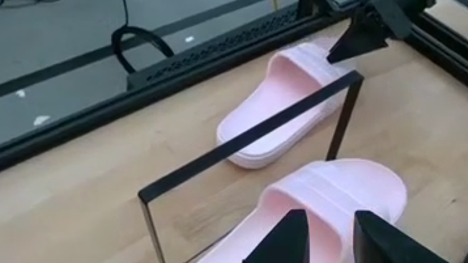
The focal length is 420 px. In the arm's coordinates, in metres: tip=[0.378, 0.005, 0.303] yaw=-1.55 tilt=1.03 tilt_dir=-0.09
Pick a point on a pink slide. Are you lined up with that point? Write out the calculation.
Pink slide: pixel (334, 187)
Where the gripper would land, going straight down: below the image
Offset right in the image ~ 0.063 m
Offset up in the image ~ 0.154 m
Image right, in the arm's axes = (cos(yaw), sin(yaw)) = (cos(-1.55), sin(-1.55)) = (0.021, -1.000)
Image up, in the arm's axes = (-sin(yaw), cos(yaw)) = (1.000, 0.021)
Move = offset right * image right + offset up * image up = 0.063 * (0.021, -1.000) + 0.154 * (1.000, 0.021) = (0.155, -0.060) m
Goal = tip + move = (0.378, 0.005) + (0.155, -0.060) = (0.533, -0.055) m
Distance to move = sqrt(0.155**2 + (-0.060)**2) = 0.166 m
Lined up (within 0.02 m)? 0.166 >= 0.02, so no
